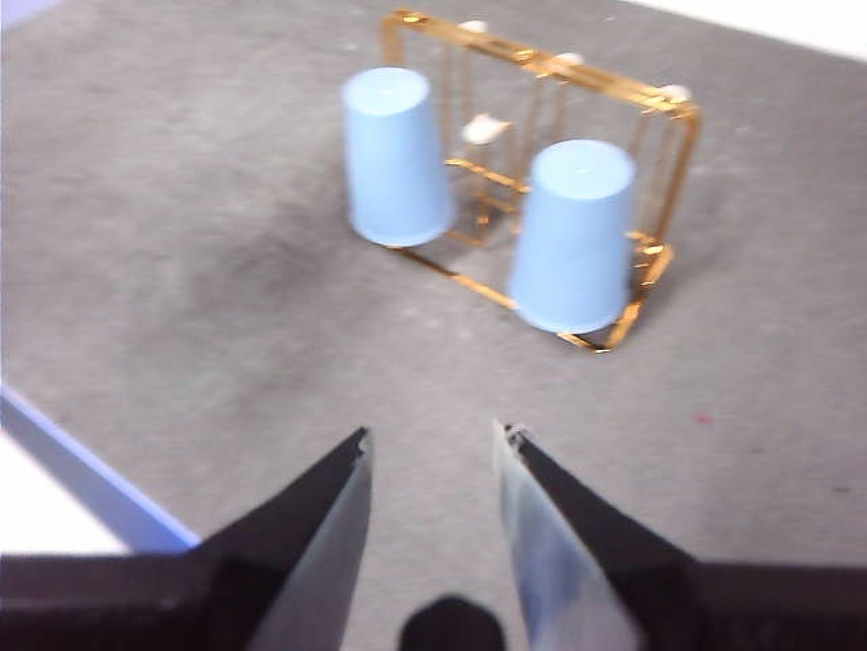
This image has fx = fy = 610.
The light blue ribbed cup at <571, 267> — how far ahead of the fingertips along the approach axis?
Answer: It's 24.5 centimetres.
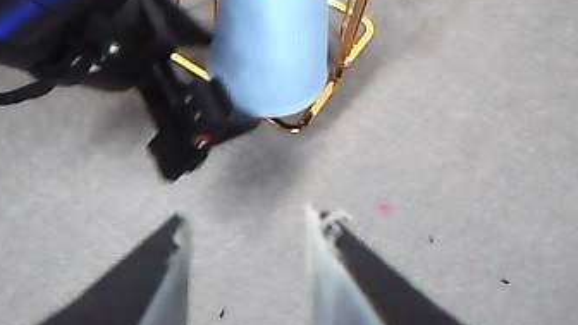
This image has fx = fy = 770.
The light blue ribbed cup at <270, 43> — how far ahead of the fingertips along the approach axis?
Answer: It's 31.9 centimetres.
